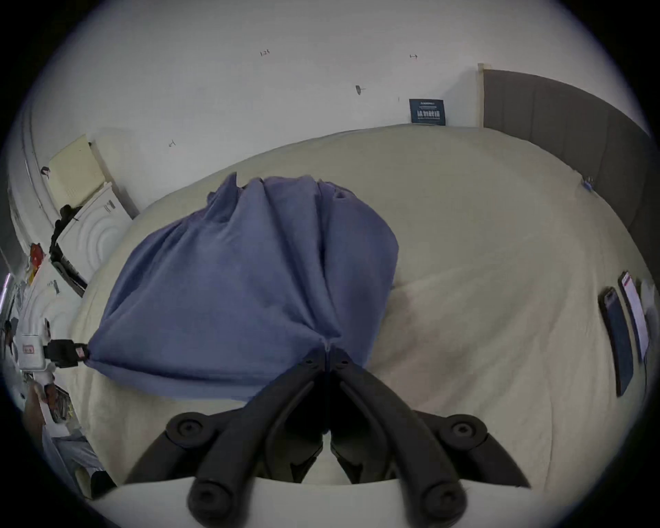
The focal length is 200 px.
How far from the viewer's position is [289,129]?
731 mm

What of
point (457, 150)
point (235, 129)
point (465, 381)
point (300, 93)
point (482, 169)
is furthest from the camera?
point (235, 129)

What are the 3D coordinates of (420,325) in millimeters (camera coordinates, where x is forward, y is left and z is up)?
(141, -72, -48)

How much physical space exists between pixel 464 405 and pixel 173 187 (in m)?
1.427

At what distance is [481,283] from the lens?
0.147m

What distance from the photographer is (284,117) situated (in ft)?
2.255

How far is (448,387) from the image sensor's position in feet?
0.341

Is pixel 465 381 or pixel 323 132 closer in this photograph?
pixel 465 381

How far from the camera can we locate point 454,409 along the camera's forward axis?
92mm

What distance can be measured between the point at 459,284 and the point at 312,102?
0.888 m

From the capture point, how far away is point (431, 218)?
0.218 meters

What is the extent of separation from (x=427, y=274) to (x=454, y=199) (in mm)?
150

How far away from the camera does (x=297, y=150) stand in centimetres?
59.8

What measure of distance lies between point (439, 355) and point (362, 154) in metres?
0.459

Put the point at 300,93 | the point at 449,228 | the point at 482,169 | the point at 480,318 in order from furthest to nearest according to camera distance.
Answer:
the point at 300,93 → the point at 482,169 → the point at 449,228 → the point at 480,318

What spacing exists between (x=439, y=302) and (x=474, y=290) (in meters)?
0.038

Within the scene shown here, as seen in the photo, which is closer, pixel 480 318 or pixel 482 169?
pixel 480 318

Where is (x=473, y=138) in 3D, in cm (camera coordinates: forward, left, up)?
(43.5, -47.0, 41.4)

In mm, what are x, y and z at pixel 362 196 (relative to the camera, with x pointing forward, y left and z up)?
(283, -49, 104)

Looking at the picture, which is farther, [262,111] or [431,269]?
[262,111]

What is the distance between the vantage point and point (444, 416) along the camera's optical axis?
0.300 ft

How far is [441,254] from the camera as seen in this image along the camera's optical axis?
0.179 meters

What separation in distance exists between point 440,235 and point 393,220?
61 mm
